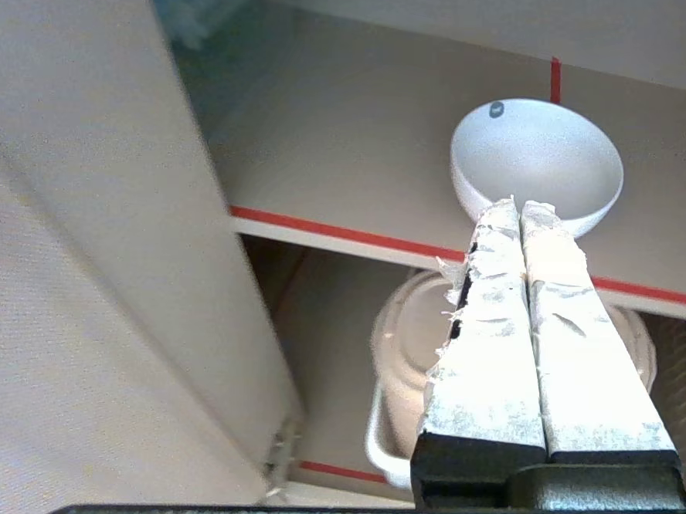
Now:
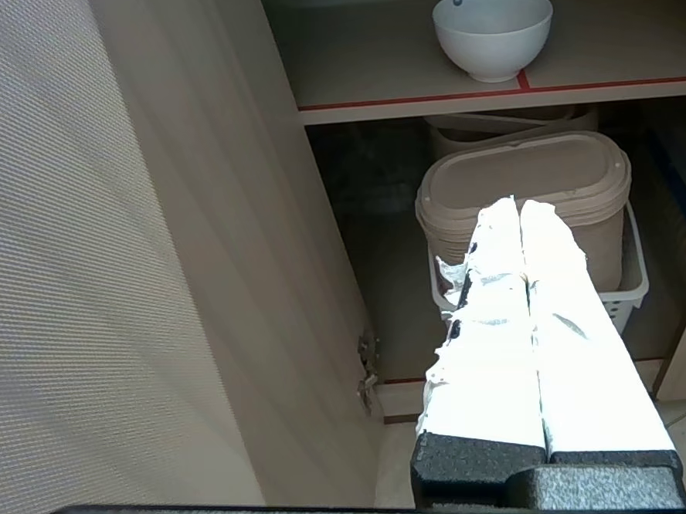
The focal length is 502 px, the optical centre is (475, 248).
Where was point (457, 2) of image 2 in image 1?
[495, 114]
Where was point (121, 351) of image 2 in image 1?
out of view
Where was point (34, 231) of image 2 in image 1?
out of view
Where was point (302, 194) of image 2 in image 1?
[203, 348]
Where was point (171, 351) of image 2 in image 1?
out of view
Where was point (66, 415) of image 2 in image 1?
out of view
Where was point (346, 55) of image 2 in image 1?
[329, 125]
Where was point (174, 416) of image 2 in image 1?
out of view
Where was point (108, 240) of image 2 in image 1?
out of view
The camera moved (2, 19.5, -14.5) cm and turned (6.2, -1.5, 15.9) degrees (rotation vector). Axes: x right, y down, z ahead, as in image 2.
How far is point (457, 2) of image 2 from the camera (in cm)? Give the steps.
Same point in image 1: (495, 114)
Lens distortion: small
Corrected for the turn = (495, 114) rotated by (-6.2, 1.5, -15.9) degrees = (478, 168)
Disparity in y = 168 − 2 = 166 px
Pixels from centre = 168 − 248 = -80 px
Depth = (focal length × move down − pixels from centre × move ahead) / disparity = (502 × 19.5 − (-80) × (-14.5)) / 166 = (9789 − 1160) / 166 = 8629 / 166 = 52.0 cm
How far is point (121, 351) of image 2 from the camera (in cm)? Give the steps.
Same point in image 1: out of view, so can't triangulate
Depth by eye ≈ 23.3 cm
